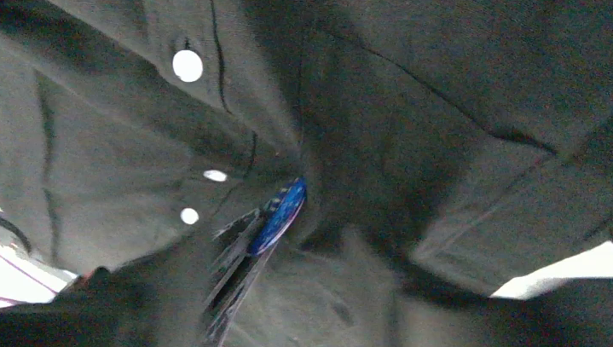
how far away is the brooch at column 278, row 213 from the camera in this shot 16.8 cm
how far away is the spot at pixel column 268, row 176 from the camera in this shot 19.9 cm
how far away is the spot at pixel column 504, row 47 from the camera in this shot 12.4 cm
how far away is the spot at pixel column 303, row 54 from the camera in this shot 14.8 cm
how far away is the spot at pixel column 606, row 152 from the camera in this shot 13.5 cm
how far away is the spot at pixel column 599, row 50 from the camera in this shot 11.5 cm
How far off is the spot at pixel column 62, row 199 from whoever took this picture? 31.0 cm
